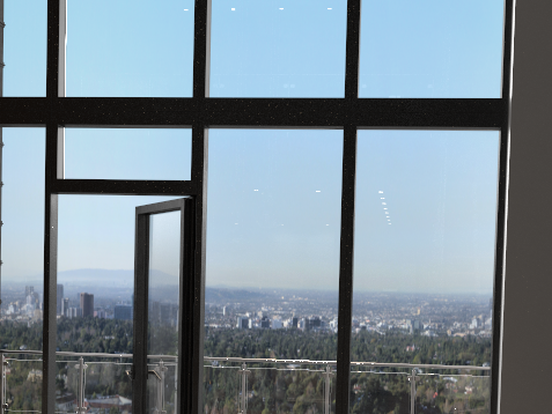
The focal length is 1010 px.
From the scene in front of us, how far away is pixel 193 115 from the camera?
19.2ft

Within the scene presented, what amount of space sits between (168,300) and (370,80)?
1.77 meters

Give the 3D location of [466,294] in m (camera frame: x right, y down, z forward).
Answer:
(1.07, 0.49, 5.65)

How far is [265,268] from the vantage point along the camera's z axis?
5.81 metres

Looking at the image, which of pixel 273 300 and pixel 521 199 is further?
pixel 273 300

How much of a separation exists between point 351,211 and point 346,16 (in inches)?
43.3

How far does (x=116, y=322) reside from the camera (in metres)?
23.7

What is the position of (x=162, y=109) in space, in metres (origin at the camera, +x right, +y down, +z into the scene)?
(-0.64, -0.54, 5.87)

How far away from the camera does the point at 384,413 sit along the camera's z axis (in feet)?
18.5

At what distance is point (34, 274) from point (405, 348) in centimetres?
222

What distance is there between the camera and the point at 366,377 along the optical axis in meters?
5.68

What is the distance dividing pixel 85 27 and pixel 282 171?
143 cm

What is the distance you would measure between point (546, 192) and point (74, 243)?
1953 cm

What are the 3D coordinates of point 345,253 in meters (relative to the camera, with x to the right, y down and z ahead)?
(0.39, 0.26, 5.66)

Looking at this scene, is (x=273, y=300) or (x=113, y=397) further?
(x=113, y=397)

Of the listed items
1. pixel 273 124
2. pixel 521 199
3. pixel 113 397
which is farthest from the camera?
pixel 113 397

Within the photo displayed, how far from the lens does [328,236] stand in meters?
5.78

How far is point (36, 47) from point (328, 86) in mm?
1725

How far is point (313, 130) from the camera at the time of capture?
230 inches

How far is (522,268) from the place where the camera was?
536 cm

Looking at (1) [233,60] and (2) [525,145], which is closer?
(2) [525,145]

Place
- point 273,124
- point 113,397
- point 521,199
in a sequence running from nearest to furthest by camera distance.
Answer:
point 521,199
point 273,124
point 113,397

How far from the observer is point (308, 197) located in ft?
19.1
